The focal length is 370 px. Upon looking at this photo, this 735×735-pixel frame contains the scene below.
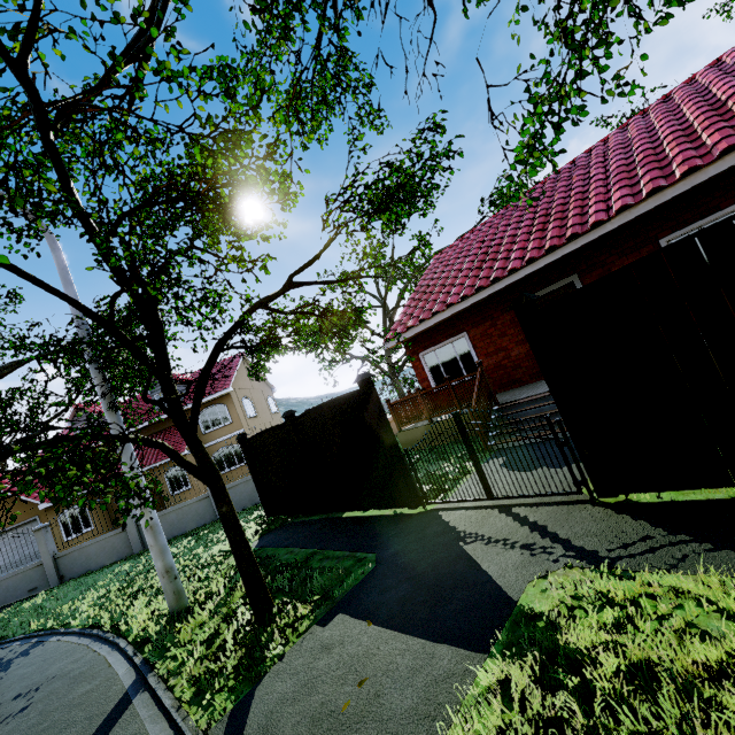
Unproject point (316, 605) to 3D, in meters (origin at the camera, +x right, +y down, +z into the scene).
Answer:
(-0.67, 3.14, 4.84)

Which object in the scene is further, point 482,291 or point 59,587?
point 59,587

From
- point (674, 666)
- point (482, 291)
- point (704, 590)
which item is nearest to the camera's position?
point (674, 666)

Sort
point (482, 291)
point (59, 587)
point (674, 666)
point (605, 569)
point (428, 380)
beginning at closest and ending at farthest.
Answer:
point (674, 666), point (605, 569), point (482, 291), point (428, 380), point (59, 587)

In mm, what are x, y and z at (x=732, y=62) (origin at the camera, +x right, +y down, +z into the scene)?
(8860, -7409, 8930)

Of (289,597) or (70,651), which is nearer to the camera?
(289,597)

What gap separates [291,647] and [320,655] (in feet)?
1.90

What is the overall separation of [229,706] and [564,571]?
11.7 ft

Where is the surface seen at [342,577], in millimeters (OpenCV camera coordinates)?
(-352, 2990, 5242)

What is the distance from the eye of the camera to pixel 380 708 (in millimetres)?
2904

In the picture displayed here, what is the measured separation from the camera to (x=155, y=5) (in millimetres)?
4758

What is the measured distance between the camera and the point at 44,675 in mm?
6434

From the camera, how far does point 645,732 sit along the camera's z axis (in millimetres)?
2014

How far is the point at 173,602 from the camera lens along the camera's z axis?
636 cm

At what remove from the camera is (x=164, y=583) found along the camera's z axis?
6.39 m

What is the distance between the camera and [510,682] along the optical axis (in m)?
2.64

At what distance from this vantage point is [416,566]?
4.71 metres

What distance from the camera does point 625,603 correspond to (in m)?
2.88

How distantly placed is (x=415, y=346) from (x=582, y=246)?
584 centimetres

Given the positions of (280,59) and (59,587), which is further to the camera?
(59,587)

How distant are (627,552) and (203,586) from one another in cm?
707

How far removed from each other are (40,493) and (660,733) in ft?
13.3

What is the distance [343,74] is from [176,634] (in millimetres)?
14820
